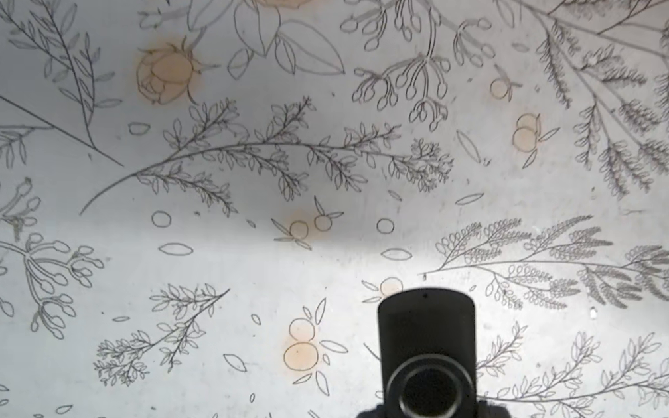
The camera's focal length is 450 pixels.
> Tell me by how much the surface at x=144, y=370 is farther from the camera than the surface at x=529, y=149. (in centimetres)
Around 2.9 centimetres, I think.
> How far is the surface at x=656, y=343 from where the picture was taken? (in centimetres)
Maybe 16.7 centimetres.
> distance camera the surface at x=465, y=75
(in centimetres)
I'd say 15.3 centimetres.
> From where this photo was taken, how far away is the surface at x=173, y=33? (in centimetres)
Around 16.0 centimetres.
